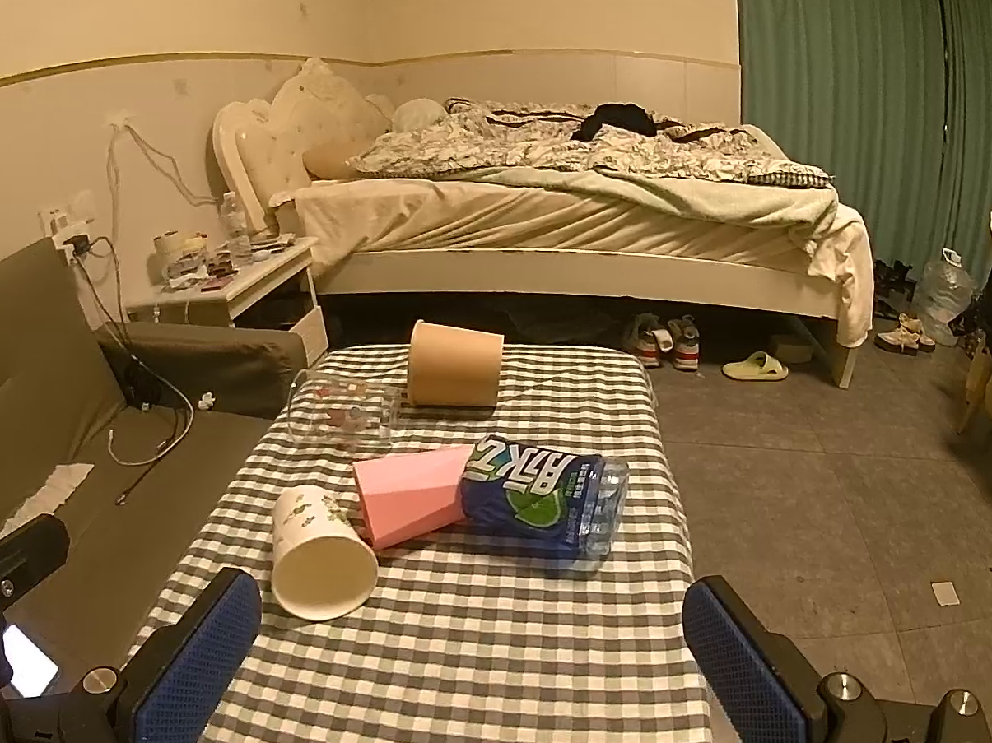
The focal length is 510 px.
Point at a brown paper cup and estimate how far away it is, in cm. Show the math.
Position in the image: (454, 364)
Opposite edges: (408, 362), (500, 369)
Size in pixels = sqrt((500 - 408)^2 + (369 - 362)^2) = 92 px
Physical size ≈ 8.7 cm
Depth = focal length * physical size / size in pixels = 510 * 8.7 / 92 = 48.2 cm
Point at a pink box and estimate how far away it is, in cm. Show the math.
Position in the image: (407, 494)
Opposite edges: (362, 507), (458, 488)
Size in pixels = sqrt((458 - 362)^2 + (507 - 488)^2) = 98 px
Physical size ≈ 7.0 cm
Depth = focal length * physical size / size in pixels = 510 * 7.0 / 98 = 36.4 cm
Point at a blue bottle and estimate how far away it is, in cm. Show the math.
Position in the image: (563, 501)
Opposite edges: (460, 482), (620, 514)
Size in pixels = sqrt((620 - 460)^2 + (514 - 482)^2) = 163 px
Physical size ≈ 11.2 cm
Depth = focal length * physical size / size in pixels = 510 * 11.2 / 163 = 35.0 cm
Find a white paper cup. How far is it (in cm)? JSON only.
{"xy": [325, 572], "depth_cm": 30.9}
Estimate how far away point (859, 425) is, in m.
1.255
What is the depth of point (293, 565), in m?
0.295
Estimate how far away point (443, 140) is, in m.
1.526
